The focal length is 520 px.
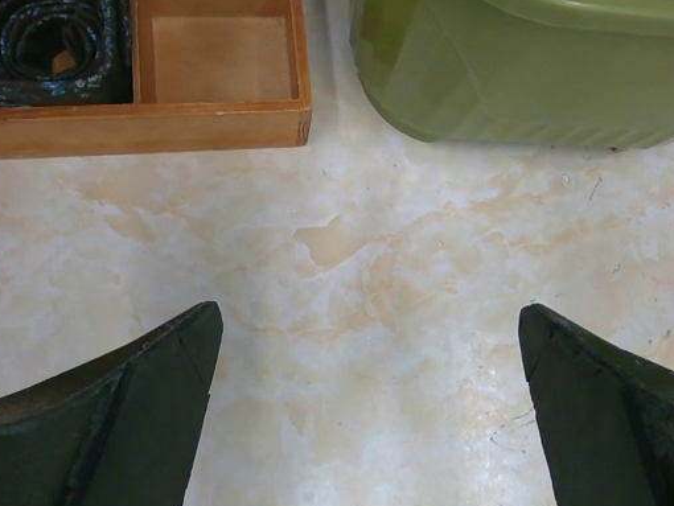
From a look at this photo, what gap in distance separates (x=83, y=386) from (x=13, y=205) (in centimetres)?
24.9

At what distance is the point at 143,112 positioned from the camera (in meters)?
0.263

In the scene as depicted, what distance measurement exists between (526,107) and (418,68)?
57mm

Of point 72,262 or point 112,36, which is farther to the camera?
point 72,262

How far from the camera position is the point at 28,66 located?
0.911 feet

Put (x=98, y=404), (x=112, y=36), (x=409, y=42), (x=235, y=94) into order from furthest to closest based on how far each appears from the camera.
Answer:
(x=235, y=94) > (x=112, y=36) > (x=409, y=42) > (x=98, y=404)

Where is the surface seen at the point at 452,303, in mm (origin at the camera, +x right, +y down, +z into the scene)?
(70, 31, 311)

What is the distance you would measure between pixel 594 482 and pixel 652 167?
1.052 feet

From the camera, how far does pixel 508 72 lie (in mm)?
212

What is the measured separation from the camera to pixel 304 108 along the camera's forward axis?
273 millimetres

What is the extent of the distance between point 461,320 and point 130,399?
241 millimetres

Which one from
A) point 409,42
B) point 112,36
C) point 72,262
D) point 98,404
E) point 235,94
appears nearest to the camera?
point 98,404

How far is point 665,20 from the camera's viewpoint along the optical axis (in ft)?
0.550

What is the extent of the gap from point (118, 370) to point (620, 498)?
0.093 m

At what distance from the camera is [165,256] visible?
297mm

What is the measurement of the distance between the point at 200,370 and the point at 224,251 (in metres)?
0.172

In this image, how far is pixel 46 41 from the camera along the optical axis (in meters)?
0.285

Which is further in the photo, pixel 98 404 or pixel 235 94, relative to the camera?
pixel 235 94

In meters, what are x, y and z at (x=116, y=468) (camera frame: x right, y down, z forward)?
(-0.039, 0.038, 0.092)

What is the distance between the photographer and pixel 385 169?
0.323 m

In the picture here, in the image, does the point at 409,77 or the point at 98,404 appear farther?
the point at 409,77

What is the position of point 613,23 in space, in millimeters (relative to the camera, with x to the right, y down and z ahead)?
(94, -78, 168)

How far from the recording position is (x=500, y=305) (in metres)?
0.314
